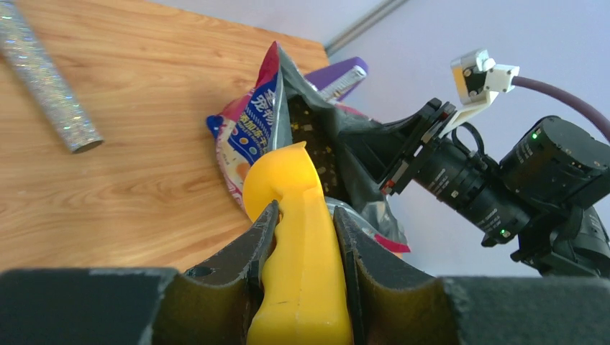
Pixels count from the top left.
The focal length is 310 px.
**How far from the camera would you say the spot at pixel (530,236) is?
[1] 50.5 centimeters
[2] 150.4 centimeters
[3] 87.2 centimeters
[4] 29.3 centimeters**
[4]

**The spot at pixel (331,19): more than 200 centimeters from the lens or not?
[1] Yes
[2] No**
[2]

**What's the distance from my viewpoint to the spot at pixel (513,208)?
[1] 28.5 centimeters
[2] 54.2 centimeters**
[1]

**Which would the camera see as farther away: the spot at pixel (54,244) or the spot at pixel (436,246)?
[1] the spot at pixel (436,246)
[2] the spot at pixel (54,244)**
[1]

